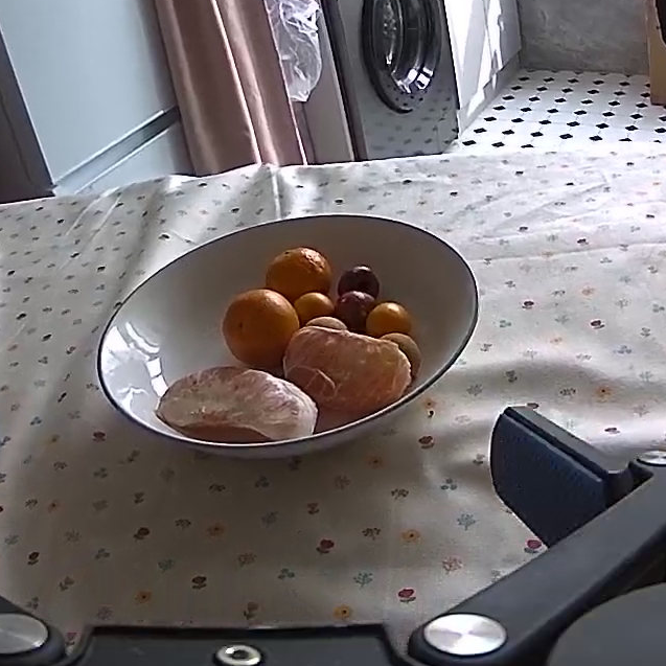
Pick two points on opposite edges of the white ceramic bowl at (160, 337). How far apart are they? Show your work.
True size ≈ 20.2 cm
Opposite edges: (99, 379), (477, 295)
Size in pixels = √((477 − 99)² + (379 − 295)²) = 387 px
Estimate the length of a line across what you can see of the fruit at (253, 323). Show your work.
True size ≈ 3.8 cm
Opposite edges: (226, 310), (289, 342)
Size in pixels = √((289 − 226)² + (342 − 310)²) = 71 px
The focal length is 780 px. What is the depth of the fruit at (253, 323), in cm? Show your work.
Depth = focal length × true size / size in pixels = 780 × 3.8 / 71 = 41.7 cm
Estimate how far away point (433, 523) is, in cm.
31.3
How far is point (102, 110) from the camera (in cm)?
129.9
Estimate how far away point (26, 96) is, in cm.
117.1
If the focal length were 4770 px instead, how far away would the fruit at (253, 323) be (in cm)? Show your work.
Depth = focal length × true size / size in pixels = 4770 × 3.8 / 71 = 255.3 cm
